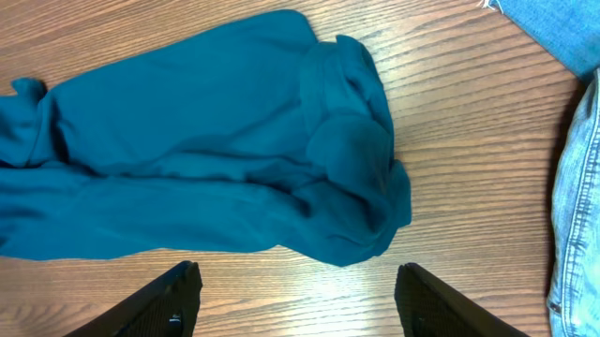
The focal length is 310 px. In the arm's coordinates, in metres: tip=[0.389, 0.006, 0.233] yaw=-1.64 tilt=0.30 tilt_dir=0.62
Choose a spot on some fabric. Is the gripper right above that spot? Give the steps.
Fabric: pixel (574, 298)
Spot straight below the gripper: (340, 164)
Offset right in the image ≈ 0.217 m
Offset up in the image ≈ -0.118 m
Image right, in the arm's axes = (cos(yaw), sin(yaw)) = (cos(-1.64), sin(-1.64)) = (-0.069, -0.998)
Image up, in the arm's axes = (-sin(yaw), cos(yaw)) = (0.998, -0.069)
Move = offset right × image right + offset up × image up = 0.217 × (-0.069, -0.998) + (-0.118) × (0.998, -0.069) = (-0.133, -0.208) m
Target = tip + move = (0.389, 0.006) + (-0.133, -0.208) = (0.256, -0.202) m
Length of the move = √((-0.133)² + (-0.208)²) = 0.247 m
Lined up (within 0.02 m)? 0.247 ≥ 0.02, so no
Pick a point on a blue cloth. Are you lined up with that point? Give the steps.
Blue cloth: pixel (209, 146)
Spot straight below the gripper: (340, 164)
Offset right in the image ≈ -0.154 m
Offset up in the image ≈ 0.007 m
Image right, in the arm's axes = (cos(yaw), sin(yaw)) = (cos(-1.64), sin(-1.64)) = (-0.069, -0.998)
Image up, in the arm's axes = (-sin(yaw), cos(yaw)) = (0.998, -0.069)
Move = offset right × image right + offset up × image up = -0.154 × (-0.069, -0.998) + 0.007 × (0.998, -0.069) = (0.018, 0.153) m
Target = tip + move = (0.389, 0.006) + (0.018, 0.153) = (0.407, 0.159) m
Length of the move = √(0.018² + 0.153²) = 0.154 m
Lined up (within 0.02 m)? 0.154 ≥ 0.02, so no
